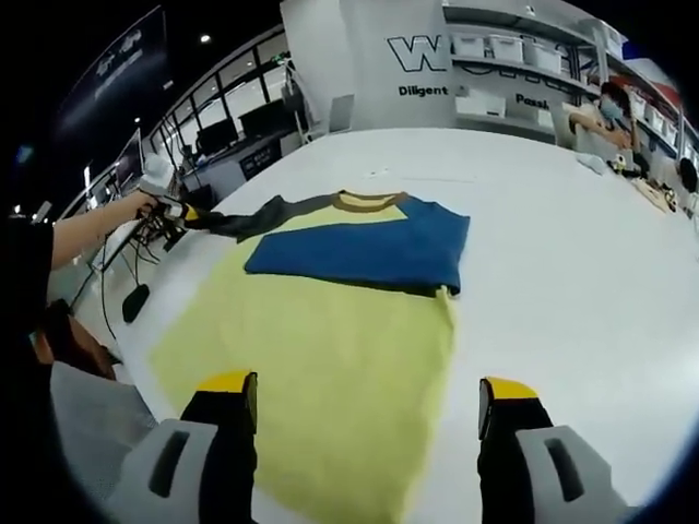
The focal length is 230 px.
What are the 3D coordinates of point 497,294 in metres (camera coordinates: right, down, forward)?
(0.145, 0.025, 0.211)

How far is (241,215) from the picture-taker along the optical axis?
0.43 metres

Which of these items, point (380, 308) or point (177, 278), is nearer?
point (380, 308)

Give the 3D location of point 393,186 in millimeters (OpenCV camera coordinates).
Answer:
(66, -160, 415)

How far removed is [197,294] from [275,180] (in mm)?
388

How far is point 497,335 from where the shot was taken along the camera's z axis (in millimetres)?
179

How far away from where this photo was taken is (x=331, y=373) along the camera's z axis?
0.18 metres

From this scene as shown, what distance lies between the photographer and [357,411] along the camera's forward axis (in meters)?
0.15

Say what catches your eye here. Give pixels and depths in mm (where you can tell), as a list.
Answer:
- pale yellow template (317, 371): 183 mm
- person (606, 115)

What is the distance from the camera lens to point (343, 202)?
0.38 meters

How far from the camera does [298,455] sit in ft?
0.43

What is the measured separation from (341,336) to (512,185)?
45.4 centimetres

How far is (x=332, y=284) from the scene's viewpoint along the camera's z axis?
0.834 ft

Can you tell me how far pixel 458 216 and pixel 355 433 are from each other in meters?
0.30

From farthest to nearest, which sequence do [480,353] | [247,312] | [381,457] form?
[247,312] > [480,353] > [381,457]

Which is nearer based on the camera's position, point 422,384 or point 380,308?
point 422,384

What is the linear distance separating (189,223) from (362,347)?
467 mm

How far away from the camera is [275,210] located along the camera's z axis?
15.90 inches
